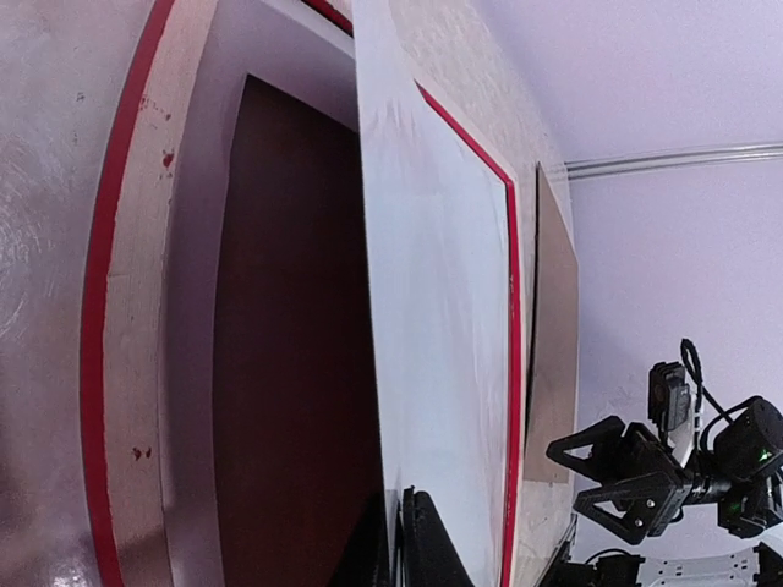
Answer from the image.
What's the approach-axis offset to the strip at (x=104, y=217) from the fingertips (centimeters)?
3.8 cm
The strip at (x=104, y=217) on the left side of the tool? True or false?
true
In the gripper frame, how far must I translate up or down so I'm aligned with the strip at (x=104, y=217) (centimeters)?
6.2 cm up
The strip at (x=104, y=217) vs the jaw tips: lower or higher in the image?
higher
